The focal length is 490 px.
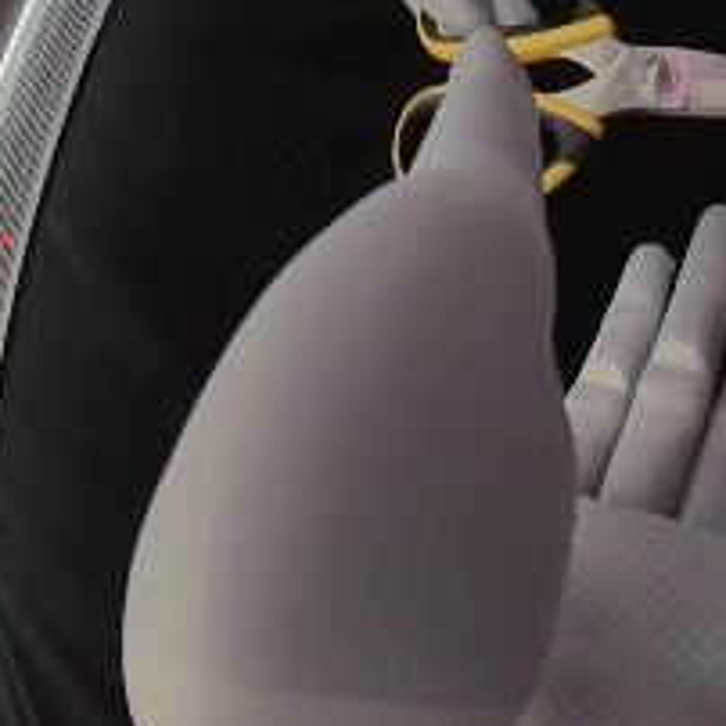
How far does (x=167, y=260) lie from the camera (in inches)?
33.99

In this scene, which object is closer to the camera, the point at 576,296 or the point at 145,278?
the point at 576,296

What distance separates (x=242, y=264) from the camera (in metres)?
0.759

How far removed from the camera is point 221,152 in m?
0.839

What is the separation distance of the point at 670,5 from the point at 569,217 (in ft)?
0.915

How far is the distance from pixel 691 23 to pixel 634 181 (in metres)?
0.202

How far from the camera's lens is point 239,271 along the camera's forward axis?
0.761 m

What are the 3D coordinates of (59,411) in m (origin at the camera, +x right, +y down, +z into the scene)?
(-0.659, 0.104, 0.985)

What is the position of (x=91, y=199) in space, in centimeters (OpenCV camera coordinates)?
(-64.9, -27.6, 105.6)

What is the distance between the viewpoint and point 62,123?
1232mm

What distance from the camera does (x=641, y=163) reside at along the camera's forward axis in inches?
18.31

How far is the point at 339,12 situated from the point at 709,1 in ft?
1.942

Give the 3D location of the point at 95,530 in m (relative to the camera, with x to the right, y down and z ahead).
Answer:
(-0.510, 0.262, 0.870)

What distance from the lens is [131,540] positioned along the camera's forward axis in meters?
0.812

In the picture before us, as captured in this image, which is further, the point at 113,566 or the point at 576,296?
the point at 113,566

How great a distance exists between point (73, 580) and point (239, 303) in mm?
597

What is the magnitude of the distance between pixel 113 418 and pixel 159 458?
0.523 feet

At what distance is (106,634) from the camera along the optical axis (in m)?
0.826

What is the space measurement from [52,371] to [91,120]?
0.526 m

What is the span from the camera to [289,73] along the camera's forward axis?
78.3 cm
